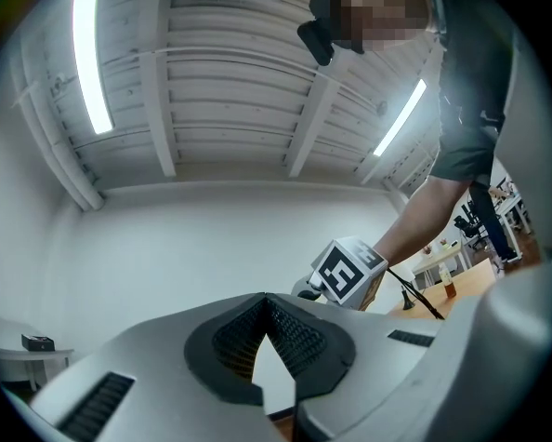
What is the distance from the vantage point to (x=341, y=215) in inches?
80.27

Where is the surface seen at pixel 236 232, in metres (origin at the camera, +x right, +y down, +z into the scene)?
(-0.425, 0.121, 1.468)

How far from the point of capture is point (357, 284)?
14.5cm

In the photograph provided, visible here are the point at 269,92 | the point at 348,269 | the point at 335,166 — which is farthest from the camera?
the point at 335,166

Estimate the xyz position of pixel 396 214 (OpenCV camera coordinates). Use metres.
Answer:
(2.721, -0.136, 2.643)

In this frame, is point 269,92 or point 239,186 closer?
point 269,92

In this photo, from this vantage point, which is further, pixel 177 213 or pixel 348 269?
pixel 177 213

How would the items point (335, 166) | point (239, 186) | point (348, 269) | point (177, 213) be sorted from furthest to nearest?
point (335, 166)
point (239, 186)
point (177, 213)
point (348, 269)

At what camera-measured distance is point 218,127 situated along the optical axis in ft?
4.344

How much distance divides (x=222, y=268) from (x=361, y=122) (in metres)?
2.636

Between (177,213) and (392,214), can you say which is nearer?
(177,213)

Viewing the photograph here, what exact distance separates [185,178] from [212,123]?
2.370 feet

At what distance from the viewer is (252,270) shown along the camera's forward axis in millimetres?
1309

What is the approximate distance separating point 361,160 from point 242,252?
264.1 cm

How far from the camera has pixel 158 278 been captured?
1001 millimetres

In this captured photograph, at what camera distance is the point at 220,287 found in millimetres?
1151

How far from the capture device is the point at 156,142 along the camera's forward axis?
1014 mm

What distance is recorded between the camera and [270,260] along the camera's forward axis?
141.3 centimetres

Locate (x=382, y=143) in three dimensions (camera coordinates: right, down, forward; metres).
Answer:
(1.316, -0.934, 1.363)

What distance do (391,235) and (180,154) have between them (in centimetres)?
204.9

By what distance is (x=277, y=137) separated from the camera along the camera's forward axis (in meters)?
1.631

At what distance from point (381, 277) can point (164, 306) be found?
1493 mm

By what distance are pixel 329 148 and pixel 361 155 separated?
81.1 cm
